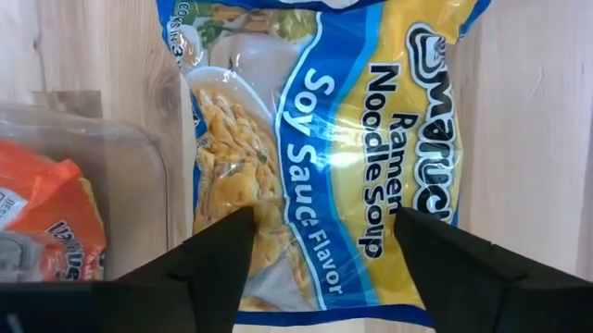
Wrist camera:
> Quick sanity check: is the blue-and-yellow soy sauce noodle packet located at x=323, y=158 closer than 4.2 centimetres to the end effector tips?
yes
